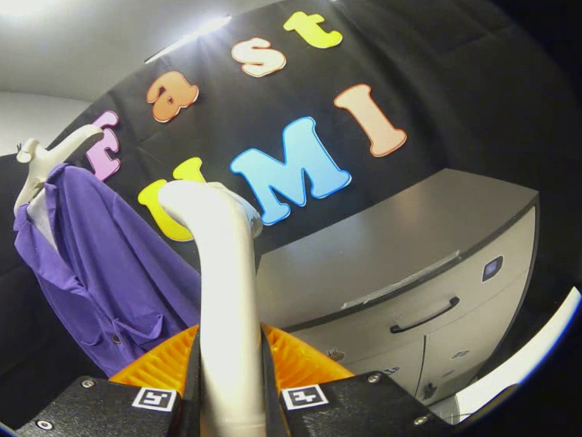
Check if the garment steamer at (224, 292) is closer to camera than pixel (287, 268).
Yes
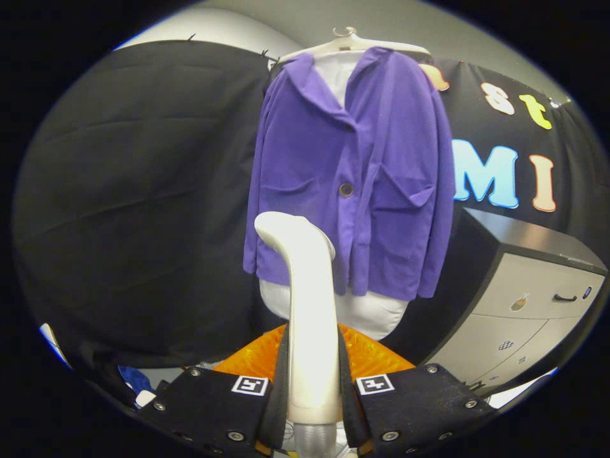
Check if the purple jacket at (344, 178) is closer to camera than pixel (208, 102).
Yes
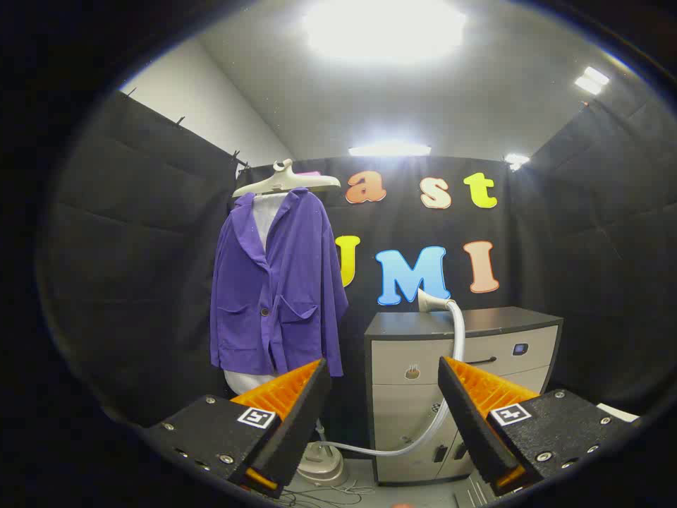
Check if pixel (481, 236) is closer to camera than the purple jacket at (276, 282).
No
